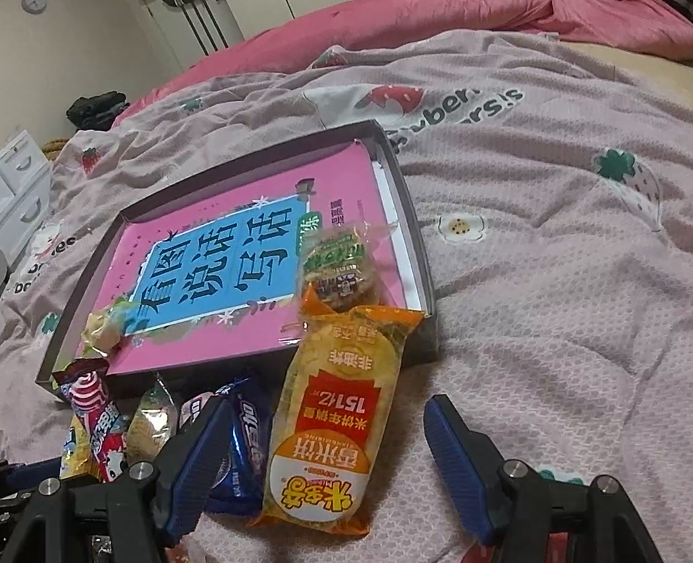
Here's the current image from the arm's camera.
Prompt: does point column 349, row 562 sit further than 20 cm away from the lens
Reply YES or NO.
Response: NO

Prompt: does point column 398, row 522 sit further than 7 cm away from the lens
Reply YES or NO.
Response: YES

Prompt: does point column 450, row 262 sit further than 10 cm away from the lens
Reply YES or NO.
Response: YES

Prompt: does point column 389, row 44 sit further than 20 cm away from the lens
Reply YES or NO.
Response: YES

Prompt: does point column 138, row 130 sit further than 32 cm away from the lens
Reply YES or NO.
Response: YES

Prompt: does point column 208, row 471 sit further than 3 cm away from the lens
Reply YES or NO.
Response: YES

